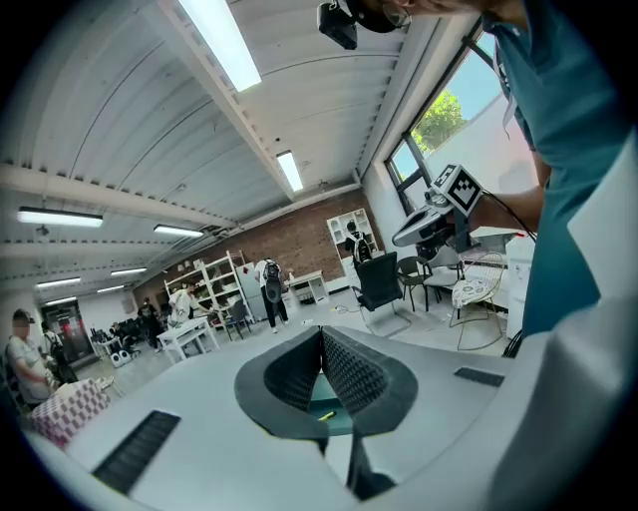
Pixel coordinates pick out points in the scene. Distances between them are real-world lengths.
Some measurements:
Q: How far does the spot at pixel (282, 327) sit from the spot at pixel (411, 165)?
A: roughly 4.6 m
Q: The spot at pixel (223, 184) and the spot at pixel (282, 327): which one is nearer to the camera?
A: the spot at pixel (223, 184)
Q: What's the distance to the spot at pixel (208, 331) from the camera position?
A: roughly 2.4 m
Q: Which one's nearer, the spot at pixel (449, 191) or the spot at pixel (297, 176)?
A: the spot at pixel (449, 191)
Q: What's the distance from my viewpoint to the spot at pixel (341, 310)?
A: roughly 3.2 m
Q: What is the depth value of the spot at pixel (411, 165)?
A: roughly 2.6 m
